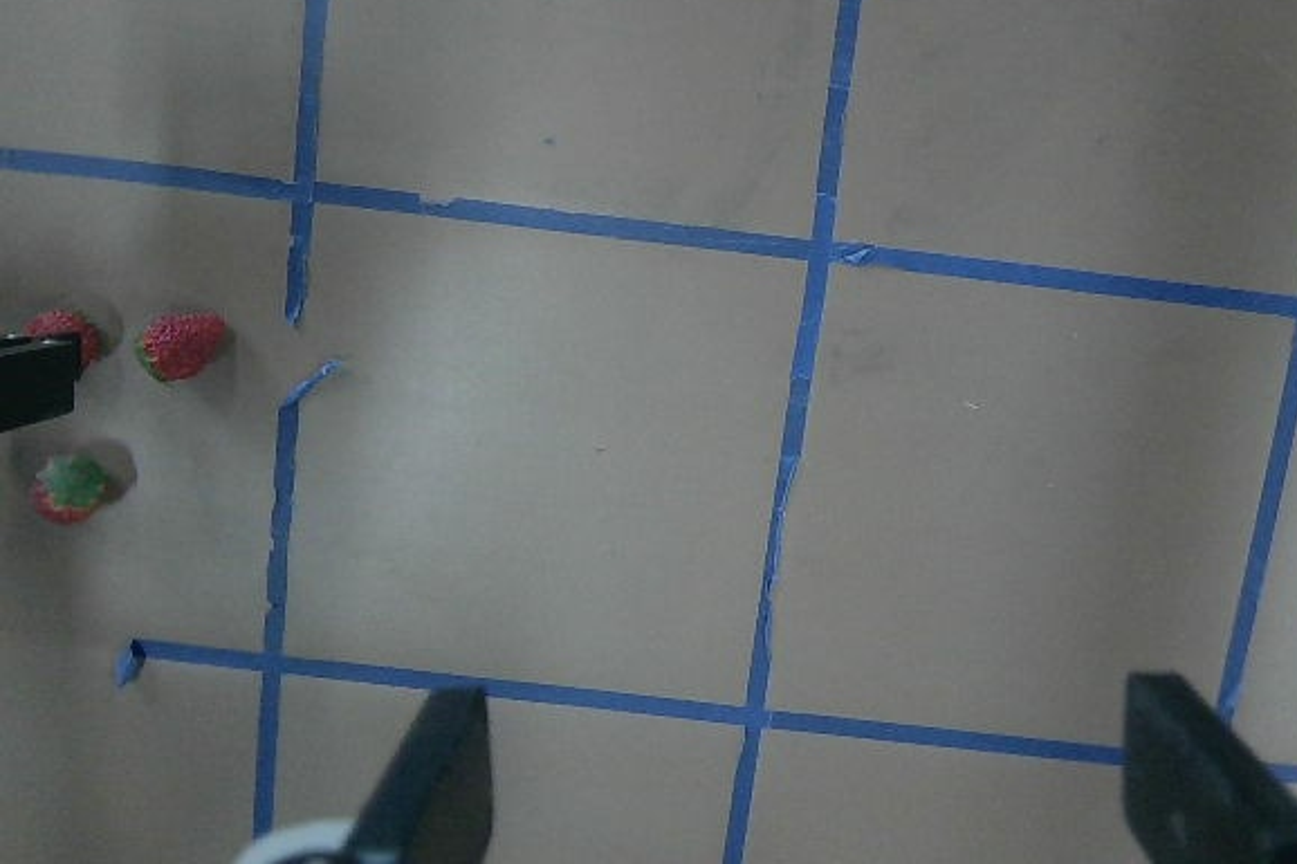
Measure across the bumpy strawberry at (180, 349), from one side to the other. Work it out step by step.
Real size ~ 2.9 cm
Opposite edges: (178, 316), (183, 378)
Apparent size = sqrt((183 - 178)**2 + (378 - 316)**2) = 62 px
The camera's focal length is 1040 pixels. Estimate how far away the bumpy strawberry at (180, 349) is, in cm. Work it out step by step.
Distance = focal length * real size / apparent size = 1040 * 2.9 / 62 = 48.6 cm
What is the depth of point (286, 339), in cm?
49.8
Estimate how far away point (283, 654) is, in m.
0.522
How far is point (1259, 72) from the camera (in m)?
0.480
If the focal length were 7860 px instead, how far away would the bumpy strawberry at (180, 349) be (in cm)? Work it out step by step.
Distance = focal length * real size / apparent size = 7860 * 2.9 / 62 = 367.6 cm
